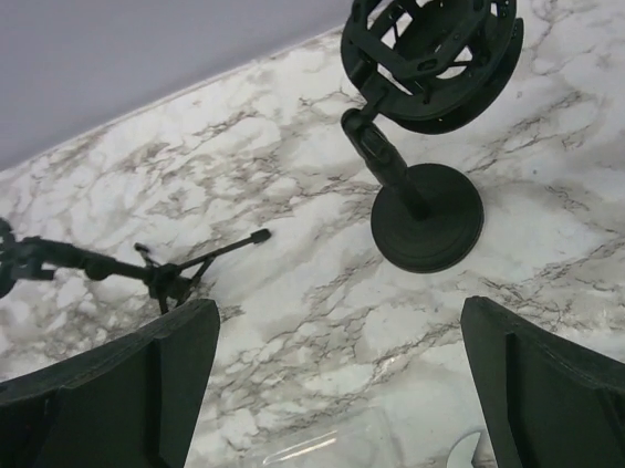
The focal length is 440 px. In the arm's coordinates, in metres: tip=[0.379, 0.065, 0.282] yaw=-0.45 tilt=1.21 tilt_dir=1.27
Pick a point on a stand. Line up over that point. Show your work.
Stand: at (23, 259)
Spot straight below the gripper: (461, 357)
Offset right in the picture ≈ -0.306 m
Offset up in the picture ≈ 0.075 m
Picture right, in the arm's axes = (cos(yaw), sin(yaw)) = (cos(-0.45), sin(-0.45)) = (0.900, -0.435)
Picture up, in the arm's axes = (-sin(yaw), cos(yaw)) = (0.435, 0.900)
Move = offset right · picture right + offset up · picture up = -0.306 · (0.900, -0.435) + 0.075 · (0.435, 0.900) = (-0.243, 0.201) m
Target = tip + move = (0.379, 0.065) + (-0.243, 0.201) = (0.136, 0.266) m
Distance to move = √((-0.243)² + 0.201²) = 0.315 m
Lined up to begin with (within 0.02 m)? 0.315 ≥ 0.02, so no
